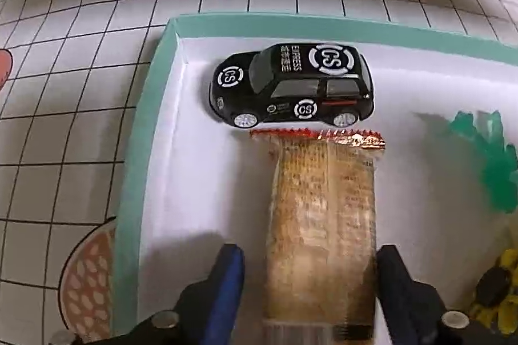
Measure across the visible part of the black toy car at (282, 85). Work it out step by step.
Actual size ≈ 7.2 cm
Edges: (209, 86), (373, 84)
Size in pixels = √((373 - 209)² + (86 - 84)²) = 164 px
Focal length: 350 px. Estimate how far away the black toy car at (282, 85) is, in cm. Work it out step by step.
Depth = focal length × actual size / size in pixels = 350 × 7.2 / 164 = 15.4 cm
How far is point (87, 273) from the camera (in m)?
0.125
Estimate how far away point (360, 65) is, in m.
0.149
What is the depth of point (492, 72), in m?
0.182
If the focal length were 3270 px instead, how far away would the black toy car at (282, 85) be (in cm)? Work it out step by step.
Depth = focal length × actual size / size in pixels = 3270 × 7.2 / 164 = 143.6 cm
